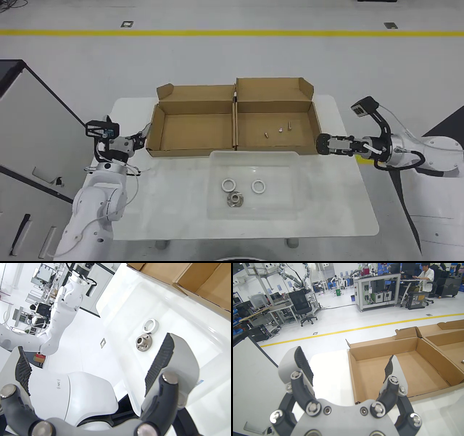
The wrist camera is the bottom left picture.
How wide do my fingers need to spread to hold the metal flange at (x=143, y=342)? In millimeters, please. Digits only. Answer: 56
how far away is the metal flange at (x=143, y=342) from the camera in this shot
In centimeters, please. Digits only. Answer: 41.3
